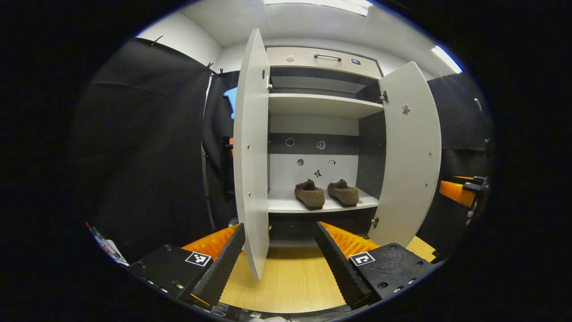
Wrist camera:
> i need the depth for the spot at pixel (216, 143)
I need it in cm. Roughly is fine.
Depth: 101 centimeters.
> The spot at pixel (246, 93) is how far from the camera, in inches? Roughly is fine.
Roughly 8 inches.
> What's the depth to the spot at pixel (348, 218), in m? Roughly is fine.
Its depth is about 0.68 meters.
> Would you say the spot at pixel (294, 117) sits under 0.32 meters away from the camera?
No
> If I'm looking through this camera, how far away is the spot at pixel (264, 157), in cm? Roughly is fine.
Estimated at 42 centimeters.
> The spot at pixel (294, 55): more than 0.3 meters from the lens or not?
Yes
